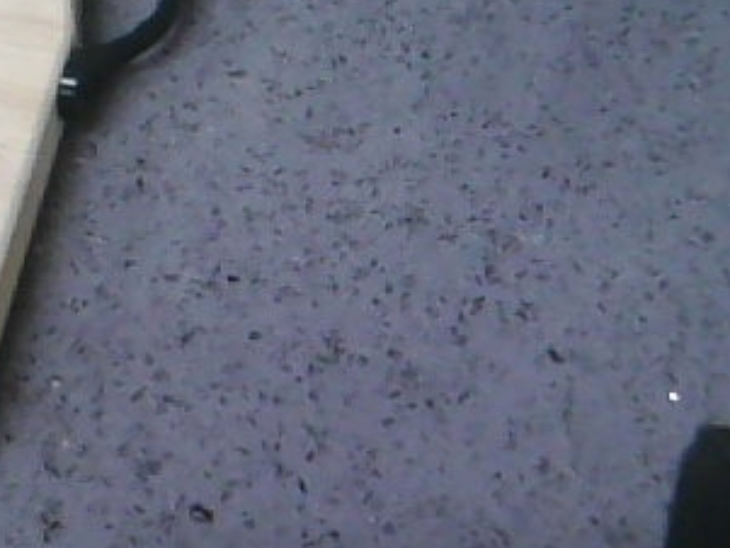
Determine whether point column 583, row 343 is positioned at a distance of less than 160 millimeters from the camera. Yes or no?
no
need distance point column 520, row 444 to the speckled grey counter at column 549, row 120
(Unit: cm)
roughly 8.0 centimeters
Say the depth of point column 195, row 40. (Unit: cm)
roughly 28.7 centimeters
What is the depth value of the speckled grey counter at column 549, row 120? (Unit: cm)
roughly 28.6 centimeters
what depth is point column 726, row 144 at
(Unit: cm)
roughly 28.8 centimeters
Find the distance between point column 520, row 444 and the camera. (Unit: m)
roughly 0.254 meters
